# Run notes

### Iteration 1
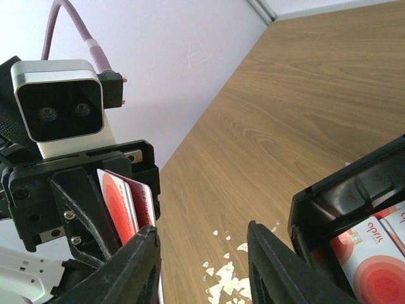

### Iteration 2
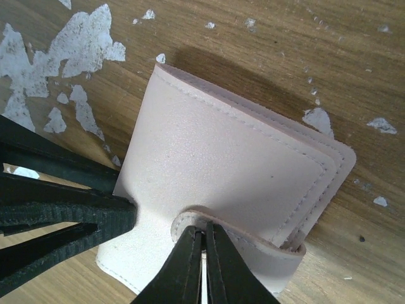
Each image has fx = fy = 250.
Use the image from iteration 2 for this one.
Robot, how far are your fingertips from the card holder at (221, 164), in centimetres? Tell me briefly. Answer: About 3.1 cm from the card holder at (221, 164).
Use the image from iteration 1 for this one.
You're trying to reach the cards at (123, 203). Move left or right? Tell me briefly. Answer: Left for the cards at (123, 203).
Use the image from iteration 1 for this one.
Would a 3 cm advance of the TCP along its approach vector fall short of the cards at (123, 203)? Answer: No
